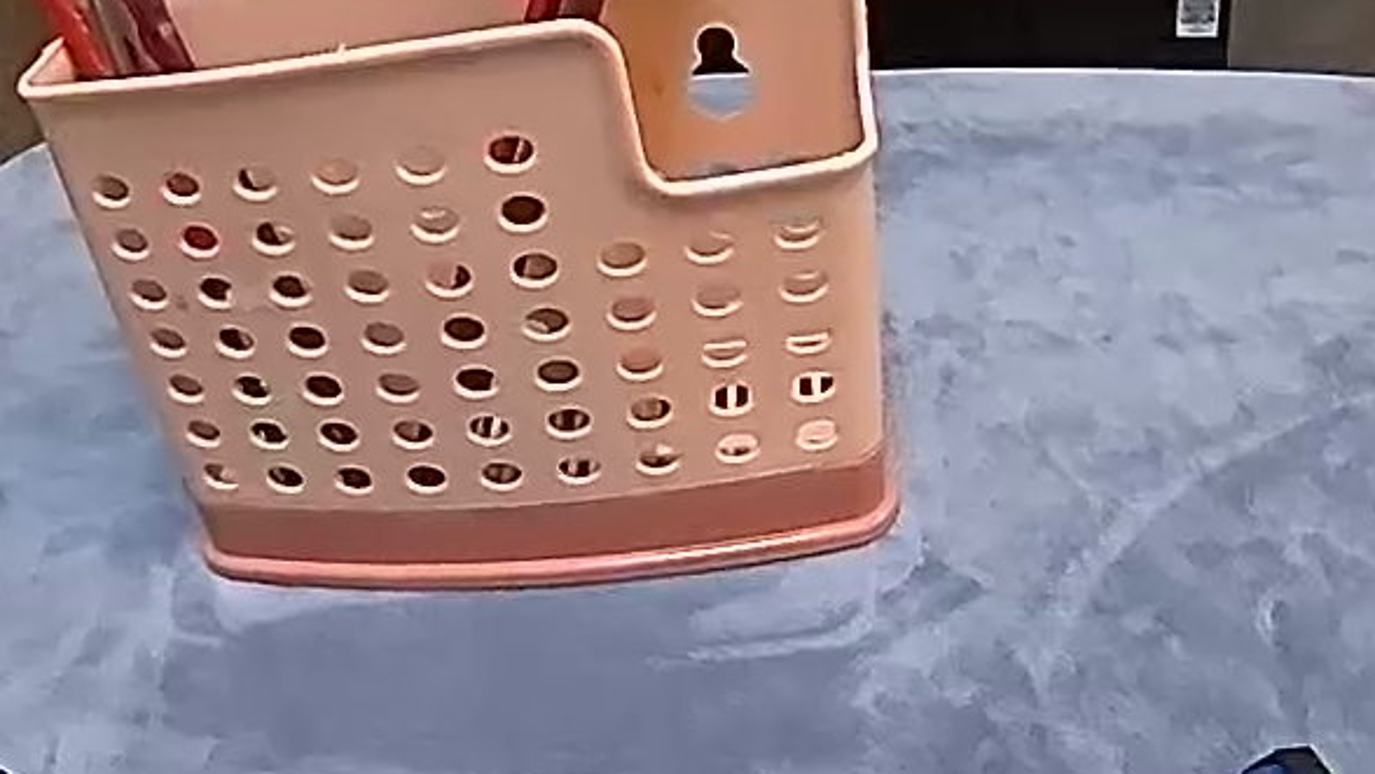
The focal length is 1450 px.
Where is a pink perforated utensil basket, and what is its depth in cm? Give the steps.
Position in the image: (482, 305)
Opposite edges: (116, 308), (873, 217)
Size in pixels = √((873 − 116)² + (308 − 217)²) = 762 px
True size ≈ 17.6 cm
Distance from the camera = focal length × true size / size in pixels = 1450 × 17.6 / 762 = 33.5 cm
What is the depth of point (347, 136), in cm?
29.1
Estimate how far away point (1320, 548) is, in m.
0.331
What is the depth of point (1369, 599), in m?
0.316
